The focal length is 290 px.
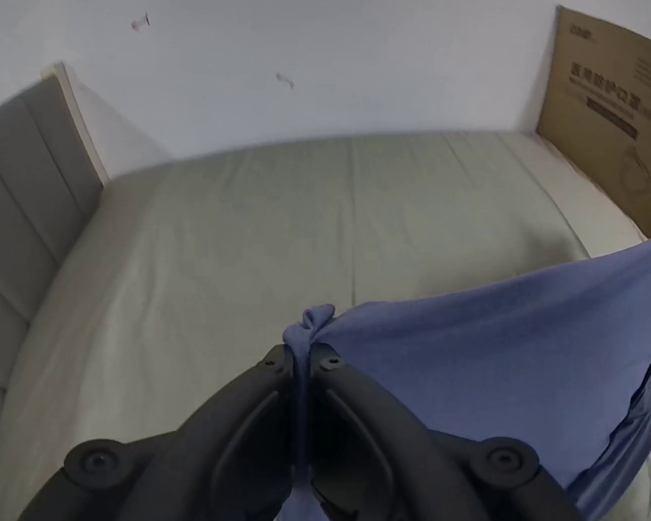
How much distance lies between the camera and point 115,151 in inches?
24.41

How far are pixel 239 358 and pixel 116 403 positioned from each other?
18.6 centimetres

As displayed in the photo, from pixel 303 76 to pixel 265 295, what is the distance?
0.537 meters

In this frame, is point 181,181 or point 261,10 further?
point 181,181

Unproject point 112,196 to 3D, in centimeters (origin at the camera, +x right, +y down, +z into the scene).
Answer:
(-56.5, -15.8, 60.3)

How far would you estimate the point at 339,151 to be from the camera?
672 millimetres

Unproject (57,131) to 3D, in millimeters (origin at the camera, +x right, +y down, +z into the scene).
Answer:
(-643, -293, 428)

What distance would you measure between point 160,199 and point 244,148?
0.878 ft

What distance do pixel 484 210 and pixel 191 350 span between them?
56.9 centimetres

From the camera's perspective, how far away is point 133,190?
61.0 centimetres

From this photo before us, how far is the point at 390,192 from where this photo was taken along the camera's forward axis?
555 mm

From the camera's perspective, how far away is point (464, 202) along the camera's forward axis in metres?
0.530

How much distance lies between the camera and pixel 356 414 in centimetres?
6.9

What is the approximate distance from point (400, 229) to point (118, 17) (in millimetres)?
791

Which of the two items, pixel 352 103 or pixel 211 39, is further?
pixel 352 103

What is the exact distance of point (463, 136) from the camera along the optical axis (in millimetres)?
740

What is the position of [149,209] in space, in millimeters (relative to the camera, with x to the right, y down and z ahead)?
(-393, -107, 550)

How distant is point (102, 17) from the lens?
1.145ft

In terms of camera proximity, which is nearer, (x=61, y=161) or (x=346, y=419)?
(x=346, y=419)

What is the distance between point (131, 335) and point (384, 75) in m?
0.792

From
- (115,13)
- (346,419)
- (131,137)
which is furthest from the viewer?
(131,137)

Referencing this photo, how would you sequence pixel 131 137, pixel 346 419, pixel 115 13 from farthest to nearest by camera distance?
pixel 131 137
pixel 115 13
pixel 346 419

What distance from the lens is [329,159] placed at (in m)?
0.647
